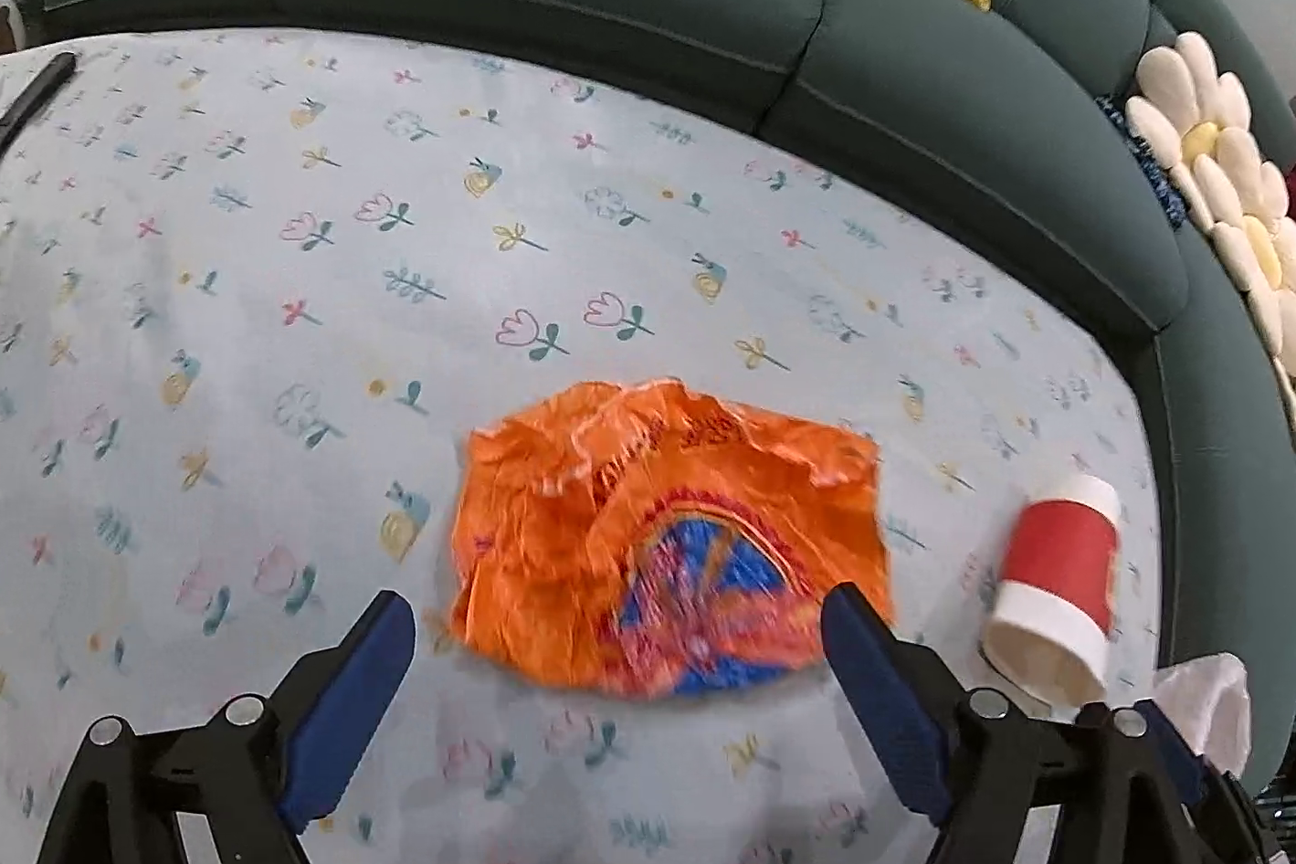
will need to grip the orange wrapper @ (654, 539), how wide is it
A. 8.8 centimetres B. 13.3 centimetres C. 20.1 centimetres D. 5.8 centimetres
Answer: A
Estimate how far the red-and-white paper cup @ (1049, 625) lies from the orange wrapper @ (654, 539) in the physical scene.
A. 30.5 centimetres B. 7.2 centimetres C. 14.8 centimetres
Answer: C
